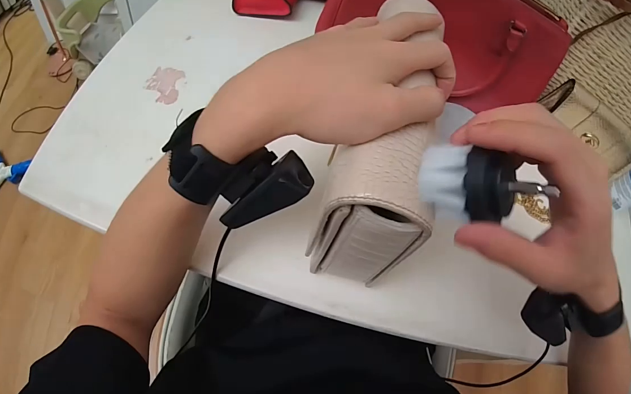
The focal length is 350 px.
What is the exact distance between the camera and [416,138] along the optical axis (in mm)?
198

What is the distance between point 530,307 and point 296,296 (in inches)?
7.99

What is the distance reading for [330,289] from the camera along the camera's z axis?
30.9cm

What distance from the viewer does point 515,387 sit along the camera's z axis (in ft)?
3.207

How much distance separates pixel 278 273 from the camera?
0.312m

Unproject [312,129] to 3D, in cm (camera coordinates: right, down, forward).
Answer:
(-0.2, -3.6, 18.6)

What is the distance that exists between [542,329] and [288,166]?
0.749 feet

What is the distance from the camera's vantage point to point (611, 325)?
0.181 metres

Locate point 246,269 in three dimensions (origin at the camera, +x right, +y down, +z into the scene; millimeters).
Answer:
(-64, 66, 312)

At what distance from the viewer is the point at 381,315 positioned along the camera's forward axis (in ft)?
1.017

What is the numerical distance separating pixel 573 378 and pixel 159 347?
58.0 cm

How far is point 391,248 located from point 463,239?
6.1 centimetres

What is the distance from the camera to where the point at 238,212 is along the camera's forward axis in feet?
0.794

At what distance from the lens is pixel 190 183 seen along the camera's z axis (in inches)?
7.67

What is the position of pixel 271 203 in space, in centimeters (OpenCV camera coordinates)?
(-3.0, 0.4, 23.3)

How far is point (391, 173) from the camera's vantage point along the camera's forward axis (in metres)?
0.183

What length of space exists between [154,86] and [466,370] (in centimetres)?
126.9
